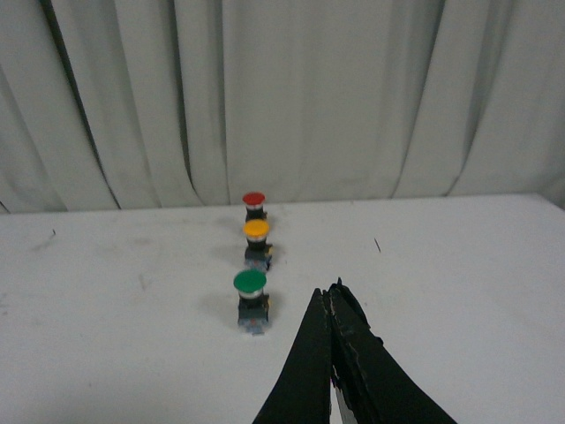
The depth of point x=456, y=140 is 64 cm.
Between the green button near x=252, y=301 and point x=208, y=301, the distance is 11 cm.
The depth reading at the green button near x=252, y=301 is 40 cm.
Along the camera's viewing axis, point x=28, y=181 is 67 cm out.
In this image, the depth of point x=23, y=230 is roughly 66 cm.
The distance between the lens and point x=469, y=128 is 64 cm.
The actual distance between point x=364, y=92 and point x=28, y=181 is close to 65 cm.
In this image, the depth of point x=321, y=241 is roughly 60 cm.
